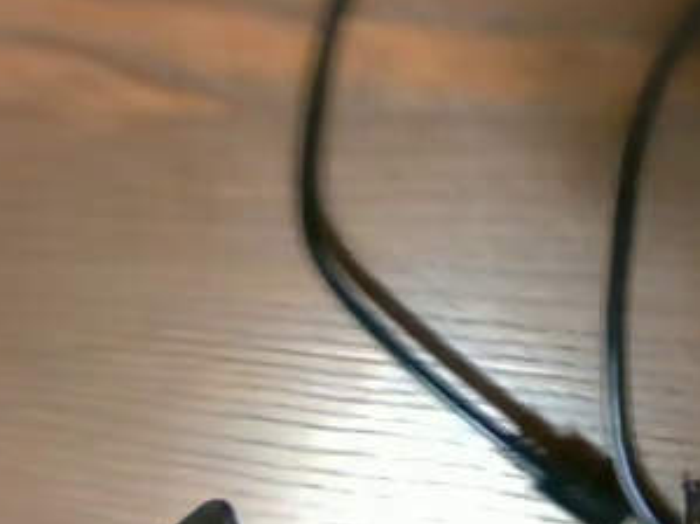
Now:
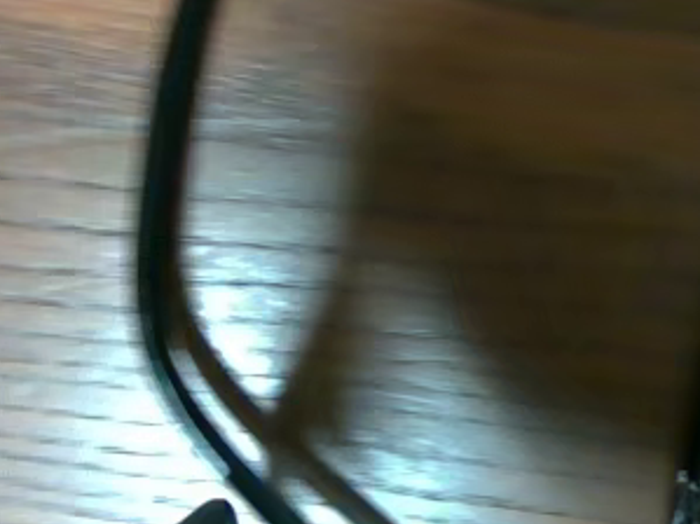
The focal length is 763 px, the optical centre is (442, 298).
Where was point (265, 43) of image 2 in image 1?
[360, 65]
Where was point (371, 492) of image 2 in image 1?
[434, 323]
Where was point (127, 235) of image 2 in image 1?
[293, 176]
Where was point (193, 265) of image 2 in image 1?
[327, 189]
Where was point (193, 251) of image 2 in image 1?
[327, 181]
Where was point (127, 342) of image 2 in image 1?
[293, 238]
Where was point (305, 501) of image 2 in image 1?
[393, 330]
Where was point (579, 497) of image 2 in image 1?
[553, 316]
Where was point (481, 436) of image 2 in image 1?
[491, 280]
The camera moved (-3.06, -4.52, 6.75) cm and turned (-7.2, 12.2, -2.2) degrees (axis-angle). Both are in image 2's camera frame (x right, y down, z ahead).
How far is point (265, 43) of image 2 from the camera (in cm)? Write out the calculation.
Same point in image 1: (360, 65)
Lens distortion: small
Without the rotation = (360, 65) rotated by (7.2, -12.2, 2.2) degrees = (192, -66)
Shift in y = -66 - 43 = -109 px
Pixels from centre = -66 - 298 = -364 px
Depth = (focal length * move down - pixels from centre * move ahead) / shift = (763 * (-4.52) - (-364) * 6.75) / (-109) = (-3448.76 - (-2457)) / (-109) = -991.76 / (-109) = 9.1 cm
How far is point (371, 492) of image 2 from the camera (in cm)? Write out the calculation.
Same point in image 1: (434, 323)
Lens distortion: small
Without the rotation = (434, 323) rotated by (7.2, -12.2, 2.2) degrees = (269, 222)
Shift in y = 222 - 492 = -270 px
Pixels from centre = 222 - 298 = -76 px
Depth = (focal length * move down - pixels from centre * move ahead) / shift = (763 * (-4.52) - (-76) * 6.75) / (-270) = (-3448.76 - (-513)) / (-270) = -2935.76 / (-270) = 10.9 cm
